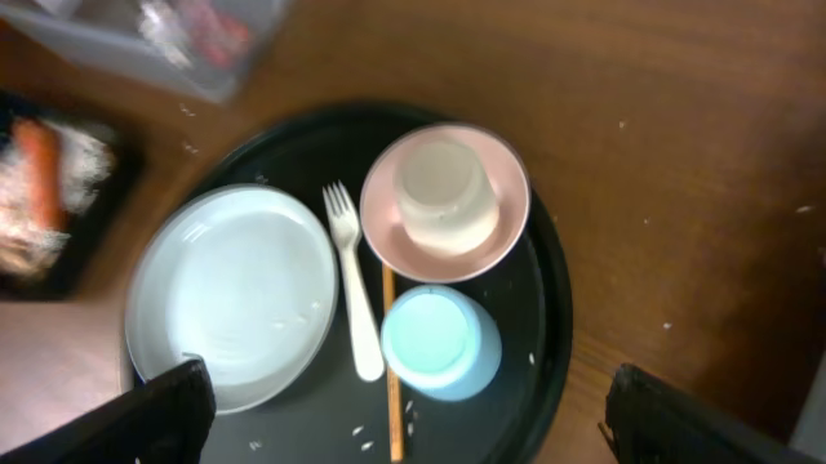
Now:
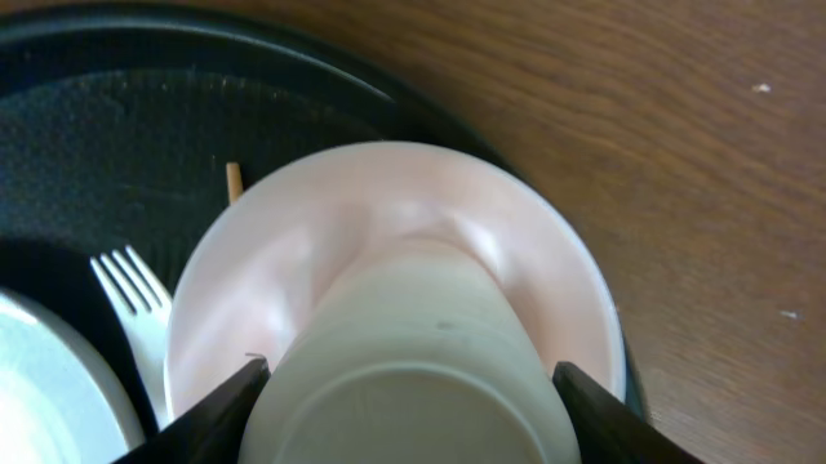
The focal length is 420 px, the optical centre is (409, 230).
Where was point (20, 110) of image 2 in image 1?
[305, 138]
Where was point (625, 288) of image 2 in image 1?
[558, 209]
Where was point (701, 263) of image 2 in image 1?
[596, 199]
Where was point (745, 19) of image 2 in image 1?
[611, 99]
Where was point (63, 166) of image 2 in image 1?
[317, 158]
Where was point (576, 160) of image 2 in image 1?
[534, 155]
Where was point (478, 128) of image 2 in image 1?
hidden
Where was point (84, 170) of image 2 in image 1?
[325, 159]
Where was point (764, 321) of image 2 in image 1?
[631, 225]
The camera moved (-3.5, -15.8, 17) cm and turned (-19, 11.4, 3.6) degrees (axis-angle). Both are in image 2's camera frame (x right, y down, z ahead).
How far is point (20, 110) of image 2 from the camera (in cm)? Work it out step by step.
In image 1: (305, 138)
Lens distortion: small
Without the rotation = (305, 138) rotated by (19, -11.4, -3.6) degrees = (174, -30)
Disparity in x = 174 - 20 = 154 px
Pixels from centre = 174 - 409 = -235 px
Depth = (focal length · move right - pixels from centre · move ahead) / disparity = (420 · (-3.5) - (-235) · 17) / 154 = (-1470 - (-3995)) / 154 = 2525 / 154 = 16.4 cm
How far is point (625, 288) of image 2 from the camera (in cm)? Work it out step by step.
In image 1: (558, 209)
Lens distortion: small
Without the rotation = (558, 209) rotated by (19, -11.4, -3.6) degrees = (470, 59)
Disparity in y = 59 - 288 = -229 px
Pixels from centre = 59 - 230 = -171 px
Depth = (focal length · move down - pixels from centre · move ahead) / disparity = (420 · (-15.8) - (-171) · 17) / (-229) = (-6636 - (-2907)) / (-229) = -3729 / (-229) = 16.3 cm
